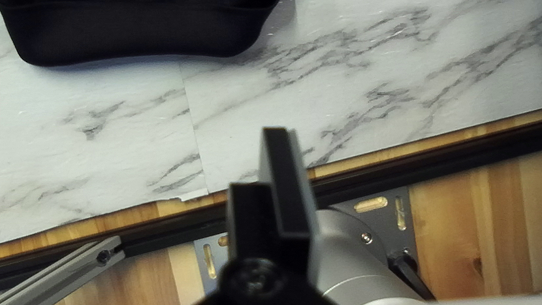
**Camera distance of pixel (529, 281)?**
651 millimetres.

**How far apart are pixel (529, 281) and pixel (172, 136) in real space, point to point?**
354 millimetres.

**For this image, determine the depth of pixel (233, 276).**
104 millimetres.

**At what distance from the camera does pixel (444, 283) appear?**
631 millimetres.

